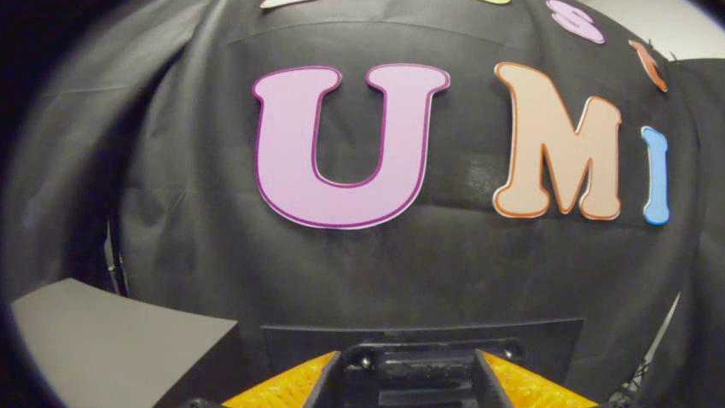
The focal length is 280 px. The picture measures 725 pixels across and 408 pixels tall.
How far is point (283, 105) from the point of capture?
0.42 m

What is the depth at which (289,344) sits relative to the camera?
231 mm

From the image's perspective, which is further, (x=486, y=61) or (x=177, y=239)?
(x=177, y=239)

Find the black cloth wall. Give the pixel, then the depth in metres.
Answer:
(393, 271), 0.417 metres

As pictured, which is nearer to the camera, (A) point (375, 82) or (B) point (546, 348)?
(B) point (546, 348)

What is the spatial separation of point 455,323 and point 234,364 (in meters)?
0.36

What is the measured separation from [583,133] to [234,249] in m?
0.66

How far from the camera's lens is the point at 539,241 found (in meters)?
0.39

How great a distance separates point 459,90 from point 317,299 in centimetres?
44.4

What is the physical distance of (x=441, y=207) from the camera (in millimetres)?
402

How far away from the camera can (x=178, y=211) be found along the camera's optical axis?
44.7 centimetres

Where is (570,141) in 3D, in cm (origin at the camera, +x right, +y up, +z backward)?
(33.8, 14.1, -37.0)

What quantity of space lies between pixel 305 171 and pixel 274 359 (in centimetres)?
30.0

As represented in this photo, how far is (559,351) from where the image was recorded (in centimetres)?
20.8

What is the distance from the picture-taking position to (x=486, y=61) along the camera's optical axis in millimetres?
384

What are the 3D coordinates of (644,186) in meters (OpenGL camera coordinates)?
(0.615, 0.085, -0.388)

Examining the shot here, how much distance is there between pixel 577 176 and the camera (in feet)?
1.23

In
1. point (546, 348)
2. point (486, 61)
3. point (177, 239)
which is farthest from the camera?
point (177, 239)
